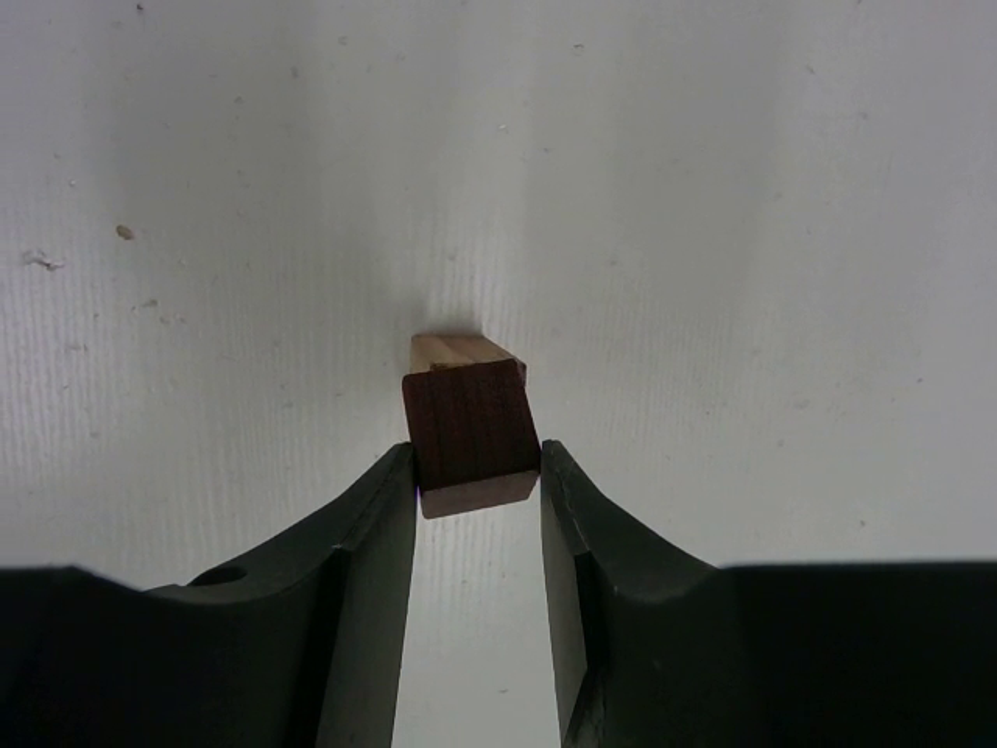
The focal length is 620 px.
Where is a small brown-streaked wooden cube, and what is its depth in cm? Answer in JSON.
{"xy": [472, 432], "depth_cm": 14.4}
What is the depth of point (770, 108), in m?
0.25
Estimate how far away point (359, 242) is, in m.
0.22
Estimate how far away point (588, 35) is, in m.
0.23
